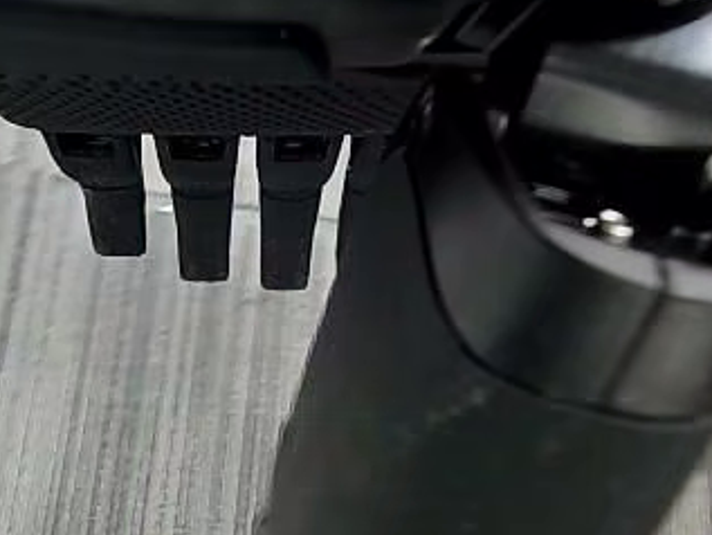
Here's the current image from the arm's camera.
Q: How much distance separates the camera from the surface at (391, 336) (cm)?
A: about 6.7 cm
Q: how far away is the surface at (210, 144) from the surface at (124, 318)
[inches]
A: about 18.8 in
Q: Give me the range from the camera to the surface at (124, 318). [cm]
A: about 55.1 cm
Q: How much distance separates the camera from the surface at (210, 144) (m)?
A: about 0.111 m
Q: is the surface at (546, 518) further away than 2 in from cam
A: yes
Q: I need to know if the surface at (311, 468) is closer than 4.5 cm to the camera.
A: no
